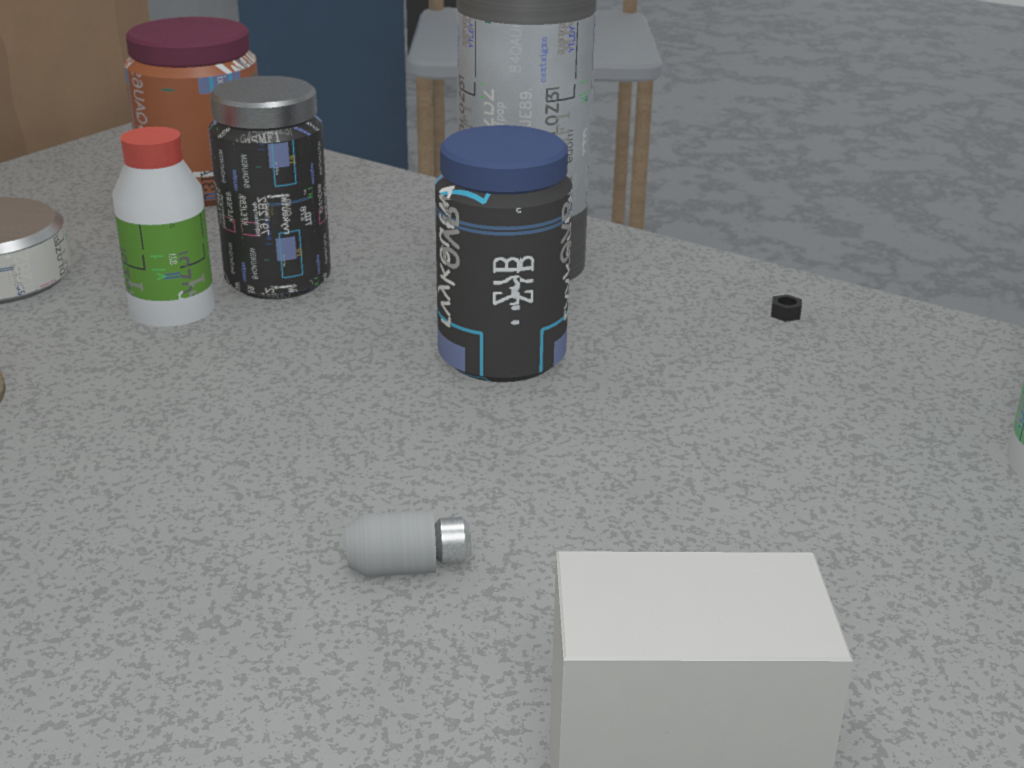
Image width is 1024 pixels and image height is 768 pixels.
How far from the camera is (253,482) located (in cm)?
55.3

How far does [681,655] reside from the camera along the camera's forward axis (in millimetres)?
341

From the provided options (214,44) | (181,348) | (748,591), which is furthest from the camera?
(214,44)

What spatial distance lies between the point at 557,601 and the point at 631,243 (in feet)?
1.483

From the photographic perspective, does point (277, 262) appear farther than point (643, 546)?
Yes

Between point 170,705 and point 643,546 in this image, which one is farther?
point 643,546

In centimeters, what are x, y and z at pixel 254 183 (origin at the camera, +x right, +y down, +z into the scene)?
(-13.7, -10.6, 67.7)

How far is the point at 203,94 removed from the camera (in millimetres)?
799

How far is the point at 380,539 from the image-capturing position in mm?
483

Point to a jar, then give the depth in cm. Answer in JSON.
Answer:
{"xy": [270, 186], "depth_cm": 67.8}

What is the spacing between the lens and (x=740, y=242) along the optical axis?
2.677 meters

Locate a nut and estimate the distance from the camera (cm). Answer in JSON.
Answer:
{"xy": [786, 308], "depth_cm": 69.5}

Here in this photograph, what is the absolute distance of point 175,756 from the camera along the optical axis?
16.24 inches

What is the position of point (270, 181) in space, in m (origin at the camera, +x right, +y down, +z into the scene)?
(-0.128, -0.108, 0.677)

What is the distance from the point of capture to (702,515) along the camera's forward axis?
53.6cm

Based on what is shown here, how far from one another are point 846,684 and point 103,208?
63.8 cm

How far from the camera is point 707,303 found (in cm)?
71.9

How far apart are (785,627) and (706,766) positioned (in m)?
0.046

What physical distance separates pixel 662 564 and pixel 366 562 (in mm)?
147
